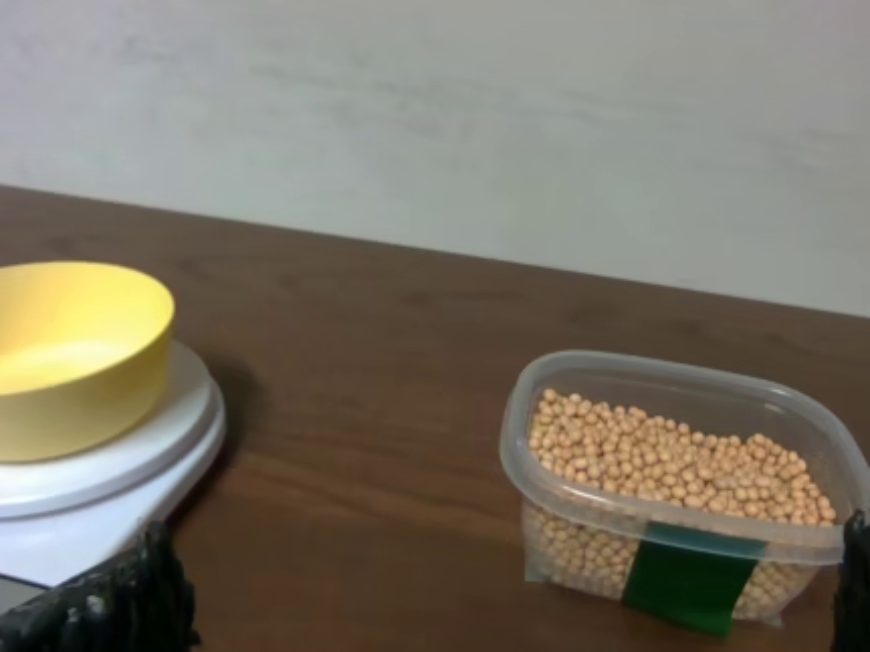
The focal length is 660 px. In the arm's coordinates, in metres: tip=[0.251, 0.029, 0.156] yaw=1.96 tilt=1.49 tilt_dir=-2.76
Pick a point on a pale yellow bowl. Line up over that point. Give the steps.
Pale yellow bowl: pixel (21, 354)
Spot straight below the gripper: below the picture
Offset right in the picture ≈ -0.228 m
Offset up in the picture ≈ 0.210 m
Picture right, in the arm's axes = (cos(yaw), sin(yaw)) = (cos(1.96), sin(1.96)) = (-0.379, 0.925)
Picture up, in the arm's axes = (-sin(yaw), cos(yaw)) = (-0.925, -0.379)
Move = offset right × picture right + offset up × picture up = -0.228 × (-0.379, 0.925) + 0.210 × (-0.925, -0.379) = (-0.108, -0.290) m
Target = tip + move = (0.251, 0.029) + (-0.108, -0.290) = (0.143, -0.261) m
Length of the move = √((-0.108)² + (-0.290)²) = 0.309 m
Already lined up (within 0.02 m)? 0.309 ≥ 0.02, so no
